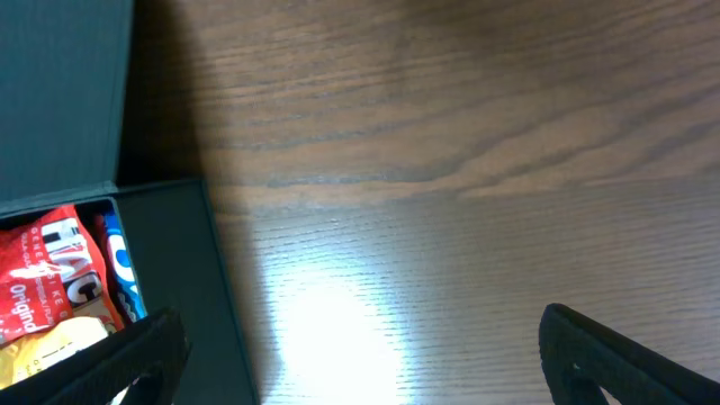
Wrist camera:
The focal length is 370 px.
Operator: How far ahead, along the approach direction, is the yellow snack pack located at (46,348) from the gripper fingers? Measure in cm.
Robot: 7.7 centimeters
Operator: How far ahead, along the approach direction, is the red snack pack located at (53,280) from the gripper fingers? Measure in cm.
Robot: 10.2 centimeters
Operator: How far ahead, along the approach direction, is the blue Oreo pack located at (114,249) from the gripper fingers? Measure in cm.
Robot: 11.0 centimeters
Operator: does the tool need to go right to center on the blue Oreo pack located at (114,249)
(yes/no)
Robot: no
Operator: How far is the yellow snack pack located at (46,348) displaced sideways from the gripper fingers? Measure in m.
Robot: left by 0.174 meters
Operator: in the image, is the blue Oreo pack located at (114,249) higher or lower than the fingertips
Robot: higher
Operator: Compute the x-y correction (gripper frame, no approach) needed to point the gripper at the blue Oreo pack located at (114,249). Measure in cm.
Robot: left by 14.4 centimeters, then down by 4.4 centimeters
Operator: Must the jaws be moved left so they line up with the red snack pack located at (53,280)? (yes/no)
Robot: yes
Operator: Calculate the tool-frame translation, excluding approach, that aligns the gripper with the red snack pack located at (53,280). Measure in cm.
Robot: left by 18.0 centimeters, then down by 6.1 centimeters
